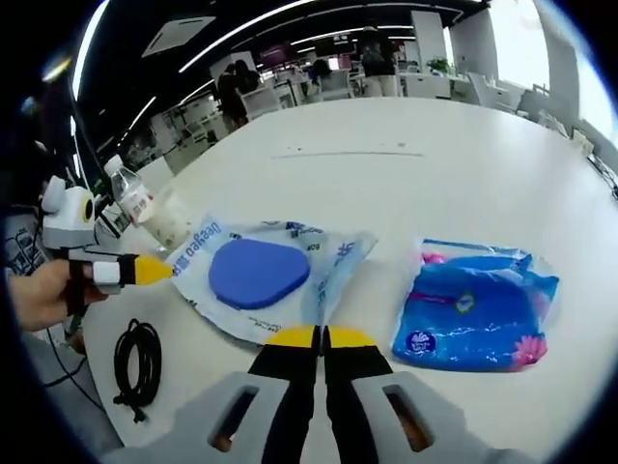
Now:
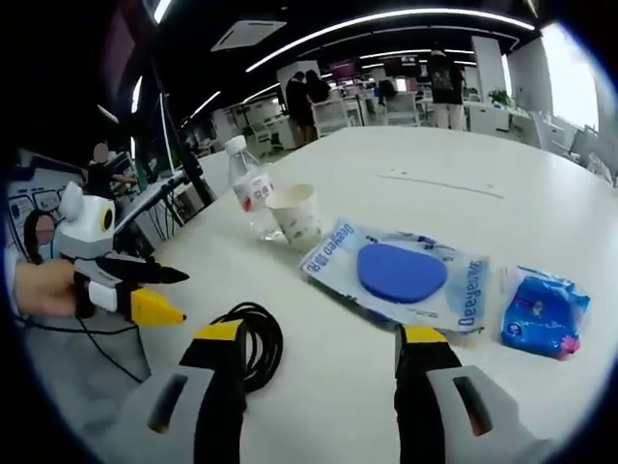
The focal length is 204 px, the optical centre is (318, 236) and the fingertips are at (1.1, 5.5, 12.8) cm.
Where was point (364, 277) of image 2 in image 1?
[212, 281]
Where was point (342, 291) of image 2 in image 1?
[188, 296]
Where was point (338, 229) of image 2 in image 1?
[203, 228]
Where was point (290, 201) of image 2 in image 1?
[155, 210]
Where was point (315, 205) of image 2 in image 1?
[176, 208]
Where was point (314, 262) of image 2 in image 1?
[176, 265]
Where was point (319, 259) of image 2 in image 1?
[181, 262]
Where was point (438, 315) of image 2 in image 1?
[279, 327]
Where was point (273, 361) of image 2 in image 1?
[151, 379]
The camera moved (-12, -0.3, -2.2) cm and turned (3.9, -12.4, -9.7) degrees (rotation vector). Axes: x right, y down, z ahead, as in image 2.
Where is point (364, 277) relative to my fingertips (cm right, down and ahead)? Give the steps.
Same point in image 1: (212, 281)
Lens distortion: too large to triangulate
Depth by eye ~ 21.9 cm
Right of the camera ~ 5.1 cm
Down from the camera ~ 4.6 cm
From the fingertips = (right, down, depth) - fingertips = (5.1, 4.6, 21.9) - (1.1, 5.5, 12.8) = (4.0, -0.9, 9.1) cm
Would the fingertips close on that exact spot? no
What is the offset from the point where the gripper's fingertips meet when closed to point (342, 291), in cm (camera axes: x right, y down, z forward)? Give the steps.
Same point in image 1: (188, 296)
Lens distortion: too large to triangulate
Depth by eye ~ 21.0 cm
Right of the camera ~ 2.5 cm
Down from the camera ~ 5.9 cm
From the fingertips = (right, down, depth) - fingertips = (2.5, 5.9, 21.0) - (1.1, 5.5, 12.8) = (1.4, 0.4, 8.2) cm
Would the fingertips close on that exact spot? no
